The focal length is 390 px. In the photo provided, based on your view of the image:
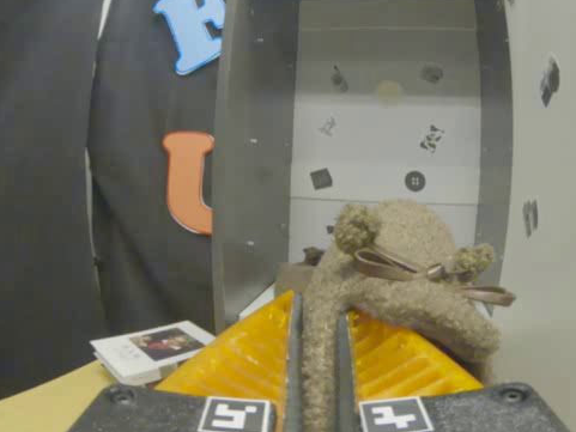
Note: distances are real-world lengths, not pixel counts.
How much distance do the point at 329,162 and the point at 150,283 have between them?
2.290 ft

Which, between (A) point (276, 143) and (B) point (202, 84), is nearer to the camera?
(A) point (276, 143)

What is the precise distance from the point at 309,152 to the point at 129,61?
0.666 meters

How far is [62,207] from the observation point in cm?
95.8

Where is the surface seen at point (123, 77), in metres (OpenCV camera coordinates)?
(-0.482, -0.432, 0.969)

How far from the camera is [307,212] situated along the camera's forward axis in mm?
744

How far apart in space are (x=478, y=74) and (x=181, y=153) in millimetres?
754

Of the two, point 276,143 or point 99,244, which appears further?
point 99,244

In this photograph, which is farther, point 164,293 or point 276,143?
point 164,293

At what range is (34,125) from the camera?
2.772 feet

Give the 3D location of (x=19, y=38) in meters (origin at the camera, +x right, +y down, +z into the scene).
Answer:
(-0.740, -0.485, 0.735)

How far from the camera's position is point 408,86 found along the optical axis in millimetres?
653

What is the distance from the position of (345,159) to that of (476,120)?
0.262 metres

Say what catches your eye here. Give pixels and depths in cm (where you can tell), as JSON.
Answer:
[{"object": "tan sheet", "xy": [40, 419]}, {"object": "fuzzy tan slipper-like shoe", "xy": [416, 269]}, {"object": "grey shoe cabinet", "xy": [373, 91], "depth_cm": 67.3}]

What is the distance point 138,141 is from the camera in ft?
3.294

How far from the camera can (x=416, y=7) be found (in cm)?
61.7

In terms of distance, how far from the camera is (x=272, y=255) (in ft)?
2.259

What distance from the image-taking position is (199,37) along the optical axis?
3.051 ft
